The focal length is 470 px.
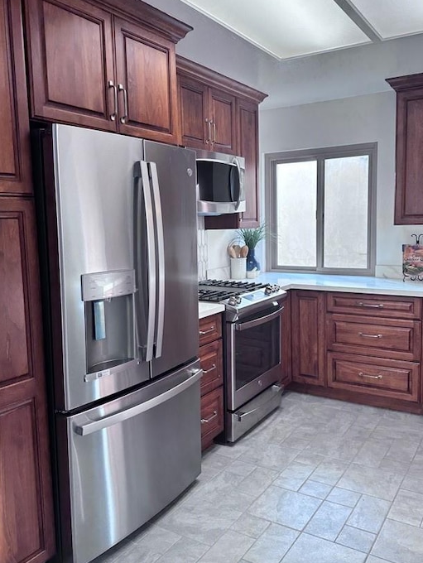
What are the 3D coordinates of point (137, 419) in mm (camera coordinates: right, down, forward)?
(-325, 608, 2106)

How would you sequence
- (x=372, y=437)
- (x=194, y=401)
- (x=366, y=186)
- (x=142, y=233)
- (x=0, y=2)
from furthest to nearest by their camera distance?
(x=366, y=186) → (x=372, y=437) → (x=194, y=401) → (x=142, y=233) → (x=0, y=2)

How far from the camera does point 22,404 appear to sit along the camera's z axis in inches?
69.8

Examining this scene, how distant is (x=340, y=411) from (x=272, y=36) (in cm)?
259

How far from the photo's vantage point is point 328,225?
442 centimetres

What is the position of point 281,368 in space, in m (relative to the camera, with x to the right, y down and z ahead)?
(0.53, 0.66, 3.64)

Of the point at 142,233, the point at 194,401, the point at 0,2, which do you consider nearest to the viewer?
the point at 0,2

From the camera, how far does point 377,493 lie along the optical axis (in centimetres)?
251

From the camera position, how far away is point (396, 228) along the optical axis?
4.02 meters

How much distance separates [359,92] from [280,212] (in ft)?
4.24

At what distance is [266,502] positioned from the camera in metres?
2.44

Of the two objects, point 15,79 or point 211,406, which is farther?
point 211,406

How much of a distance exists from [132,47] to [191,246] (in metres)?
0.97

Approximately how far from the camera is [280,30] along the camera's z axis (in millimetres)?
2539

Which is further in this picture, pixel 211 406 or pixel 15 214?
pixel 211 406

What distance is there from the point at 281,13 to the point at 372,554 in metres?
2.55

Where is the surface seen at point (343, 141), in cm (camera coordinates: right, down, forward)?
(118, -125, 420)

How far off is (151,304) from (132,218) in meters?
0.38

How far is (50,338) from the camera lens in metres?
1.82

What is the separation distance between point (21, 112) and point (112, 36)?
2.09ft

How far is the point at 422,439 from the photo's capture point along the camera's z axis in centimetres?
308

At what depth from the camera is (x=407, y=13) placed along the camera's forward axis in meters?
2.34

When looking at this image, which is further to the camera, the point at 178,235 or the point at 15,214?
the point at 178,235
